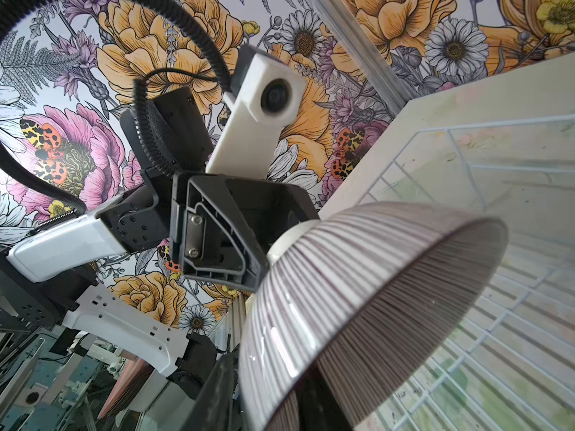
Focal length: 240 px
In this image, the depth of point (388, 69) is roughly 70.4 cm.
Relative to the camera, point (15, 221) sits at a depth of 57.1 cm.
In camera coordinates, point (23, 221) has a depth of 57.6 cm.
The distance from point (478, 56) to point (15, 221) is 113.1 cm.
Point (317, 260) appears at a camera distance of 7.1 cm.
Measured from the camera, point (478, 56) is 52.8 cm away.
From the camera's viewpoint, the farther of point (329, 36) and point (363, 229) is point (329, 36).
